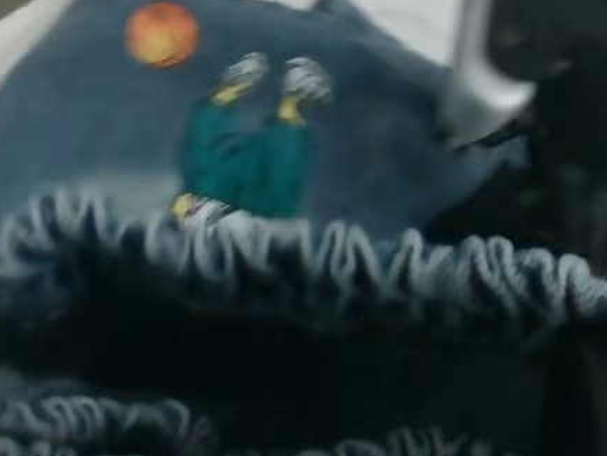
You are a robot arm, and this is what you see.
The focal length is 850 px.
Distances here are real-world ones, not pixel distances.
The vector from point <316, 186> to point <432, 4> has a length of 14.7 centimeters.
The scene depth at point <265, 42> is 42.2 centimeters.
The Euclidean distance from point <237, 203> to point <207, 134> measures 3.6 centimeters.
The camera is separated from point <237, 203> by 38.9 centimeters.
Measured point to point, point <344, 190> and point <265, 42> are 8.6 centimeters apart.
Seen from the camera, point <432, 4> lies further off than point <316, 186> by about 7.7 centimeters.
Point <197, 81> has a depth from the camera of 40.5 centimeters.
